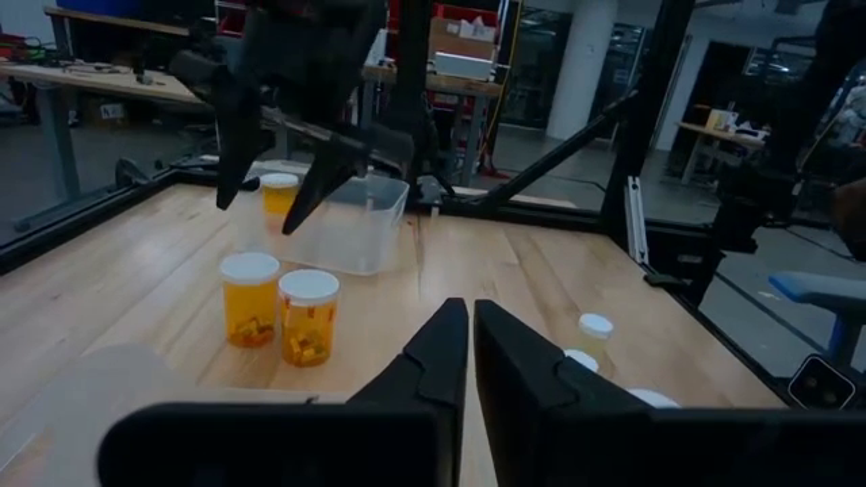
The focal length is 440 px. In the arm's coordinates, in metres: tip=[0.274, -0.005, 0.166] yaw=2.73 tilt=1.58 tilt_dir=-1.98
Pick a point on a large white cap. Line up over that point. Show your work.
Large white cap: pixel (597, 325)
Going straight down, the gripper lands: below the image
Gap right in the image ≈ 0.137 m
Gap up in the image ≈ 0.220 m
Image right, in the arm's axes = (cos(yaw), sin(yaw)) = (cos(2.73), sin(2.73)) = (-0.916, 0.400)
Image up, in the arm's axes = (-sin(yaw), cos(yaw)) = (-0.400, -0.916)
Move = gap right × image right + gap up × image up = 0.137 × (-0.916, 0.400) + 0.220 × (-0.400, -0.916) = (-0.213, -0.147) m
New position = tip + move = (0.274, -0.005) + (-0.213, -0.147) = (0.061, -0.152) m
Distance to move = √((-0.213)² + (-0.147)²) = 0.259 m
Lined up before moving (within 0.02 m)? 0.259 ≥ 0.02, so no
